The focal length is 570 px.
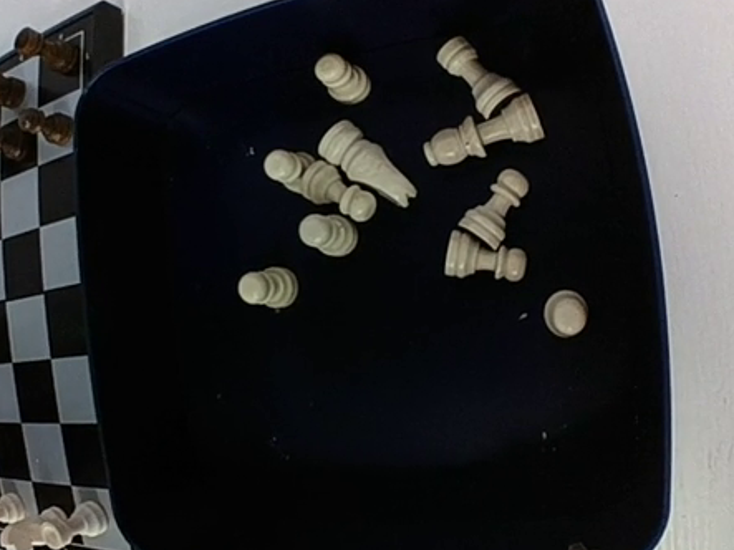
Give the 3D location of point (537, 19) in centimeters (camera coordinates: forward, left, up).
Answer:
(18.2, -6.1, 9.1)

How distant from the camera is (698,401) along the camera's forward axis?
0.586 feet

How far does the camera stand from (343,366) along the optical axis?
21.5 cm

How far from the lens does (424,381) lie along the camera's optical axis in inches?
8.10

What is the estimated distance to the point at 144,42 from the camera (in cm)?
25.0

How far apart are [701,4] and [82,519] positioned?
342 mm

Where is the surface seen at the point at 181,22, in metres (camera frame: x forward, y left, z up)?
(0.245, 0.087, 0.122)

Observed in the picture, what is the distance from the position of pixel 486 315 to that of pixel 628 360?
0.177ft

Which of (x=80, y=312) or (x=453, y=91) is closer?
(x=453, y=91)

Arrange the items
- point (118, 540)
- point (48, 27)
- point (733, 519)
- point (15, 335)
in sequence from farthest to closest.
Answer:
1. point (48, 27)
2. point (15, 335)
3. point (118, 540)
4. point (733, 519)

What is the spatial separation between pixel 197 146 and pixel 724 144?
213mm

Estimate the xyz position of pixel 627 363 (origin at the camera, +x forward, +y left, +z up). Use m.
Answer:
(0.183, -0.091, -0.030)

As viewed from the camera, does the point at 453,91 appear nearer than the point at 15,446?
Yes

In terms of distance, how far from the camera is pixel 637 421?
0.181 meters

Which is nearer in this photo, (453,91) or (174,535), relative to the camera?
(174,535)

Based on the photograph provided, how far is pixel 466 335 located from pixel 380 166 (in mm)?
67

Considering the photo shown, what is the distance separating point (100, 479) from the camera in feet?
0.763

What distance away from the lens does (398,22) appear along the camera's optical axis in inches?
7.31

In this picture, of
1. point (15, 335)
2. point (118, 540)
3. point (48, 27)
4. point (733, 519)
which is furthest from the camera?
point (48, 27)

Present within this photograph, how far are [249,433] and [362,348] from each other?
6.1cm

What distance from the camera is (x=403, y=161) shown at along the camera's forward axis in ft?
0.691

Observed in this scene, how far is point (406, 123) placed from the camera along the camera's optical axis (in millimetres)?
210

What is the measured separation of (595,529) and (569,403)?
4.7 cm
